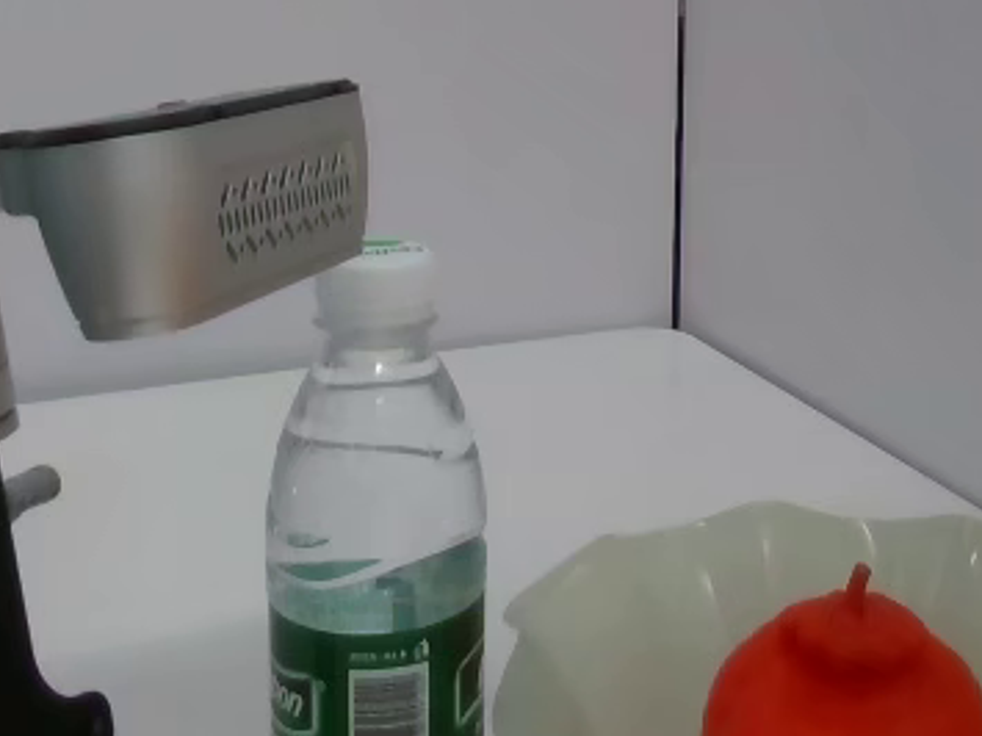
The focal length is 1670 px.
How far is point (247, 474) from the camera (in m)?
0.75
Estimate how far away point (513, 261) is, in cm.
94.4
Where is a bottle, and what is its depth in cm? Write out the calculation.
Location: (377, 552)
Edge pixels: (266, 535), (482, 535)
Apparent size = 482 - 266 = 216 px
True size ~ 5.7 cm
Depth = focal length * true size / apparent size = 1670 * 5.7 / 216 = 44.1 cm
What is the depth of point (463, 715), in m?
0.46
